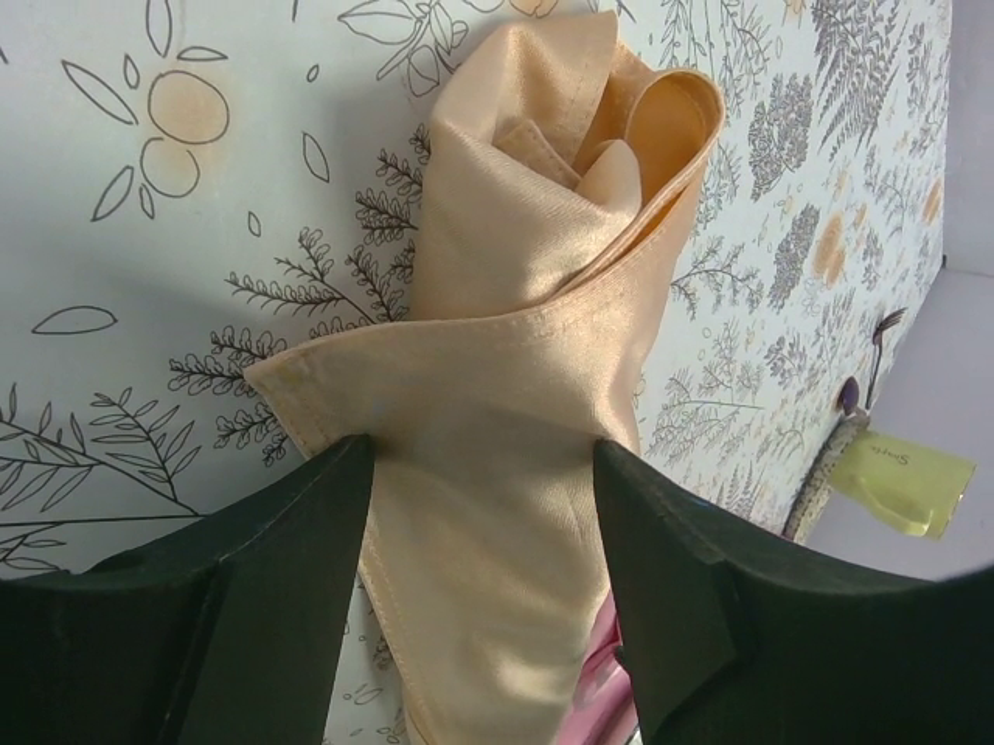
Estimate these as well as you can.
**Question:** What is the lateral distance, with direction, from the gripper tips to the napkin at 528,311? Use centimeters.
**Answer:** Around 1.0 cm right.

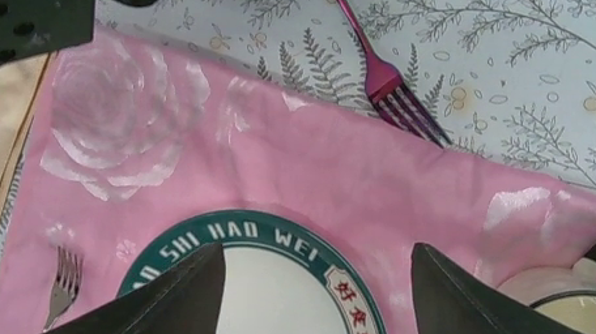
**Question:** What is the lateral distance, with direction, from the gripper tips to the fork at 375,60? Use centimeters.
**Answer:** Around 3.6 cm right.

